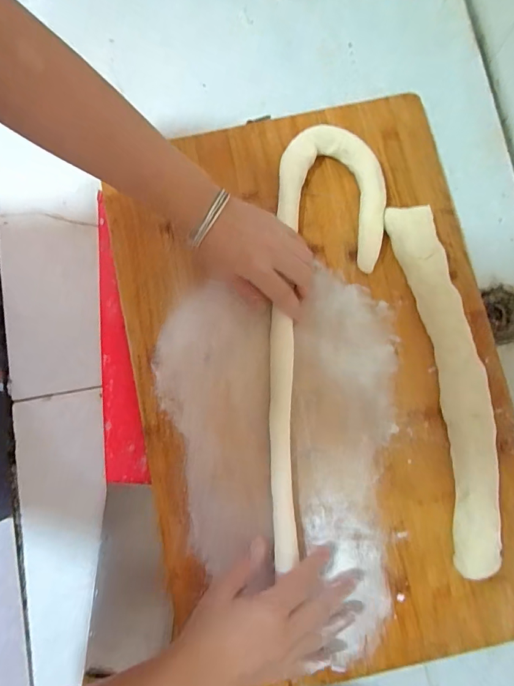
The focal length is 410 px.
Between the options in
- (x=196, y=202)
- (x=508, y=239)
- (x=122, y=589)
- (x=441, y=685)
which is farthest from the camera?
(x=122, y=589)

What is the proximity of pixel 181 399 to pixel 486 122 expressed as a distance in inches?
18.75

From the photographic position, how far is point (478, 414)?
384 millimetres

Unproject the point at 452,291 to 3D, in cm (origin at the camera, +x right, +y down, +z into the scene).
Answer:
(18.8, -4.9, 39.5)

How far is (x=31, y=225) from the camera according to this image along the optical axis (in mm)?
484

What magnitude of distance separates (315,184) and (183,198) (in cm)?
16.5

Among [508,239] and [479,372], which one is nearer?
[479,372]

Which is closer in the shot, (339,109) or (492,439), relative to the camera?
(492,439)

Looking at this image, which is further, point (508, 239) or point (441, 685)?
point (508, 239)

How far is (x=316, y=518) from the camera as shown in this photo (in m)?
0.401

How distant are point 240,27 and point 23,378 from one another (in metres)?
0.504

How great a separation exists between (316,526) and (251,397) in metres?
0.139

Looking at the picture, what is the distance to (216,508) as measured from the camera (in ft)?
1.310

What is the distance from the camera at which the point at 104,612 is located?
0.490 meters

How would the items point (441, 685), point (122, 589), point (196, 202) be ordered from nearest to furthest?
point (196, 202), point (441, 685), point (122, 589)

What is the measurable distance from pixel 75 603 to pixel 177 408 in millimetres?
226

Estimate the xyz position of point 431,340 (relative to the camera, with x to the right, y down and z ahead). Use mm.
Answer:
(177, -2, 416)

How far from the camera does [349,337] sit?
42.6 centimetres

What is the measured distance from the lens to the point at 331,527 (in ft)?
1.306

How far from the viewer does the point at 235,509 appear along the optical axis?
0.397 metres

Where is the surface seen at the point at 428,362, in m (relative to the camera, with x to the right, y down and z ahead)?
(0.175, 0.020, 0.421)

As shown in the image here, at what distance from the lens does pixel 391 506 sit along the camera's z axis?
0.401 meters

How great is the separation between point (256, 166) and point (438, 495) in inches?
15.35
